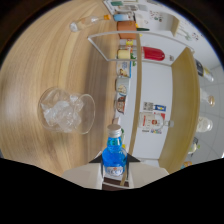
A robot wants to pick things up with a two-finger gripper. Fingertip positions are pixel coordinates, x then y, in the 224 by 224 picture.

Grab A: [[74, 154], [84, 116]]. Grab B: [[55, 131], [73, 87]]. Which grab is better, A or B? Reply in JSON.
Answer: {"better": "B", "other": "slips"}

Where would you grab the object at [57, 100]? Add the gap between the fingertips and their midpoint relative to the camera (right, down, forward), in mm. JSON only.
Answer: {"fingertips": [[65, 137], [72, 86]], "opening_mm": 87, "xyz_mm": [-73, -1, 130]}

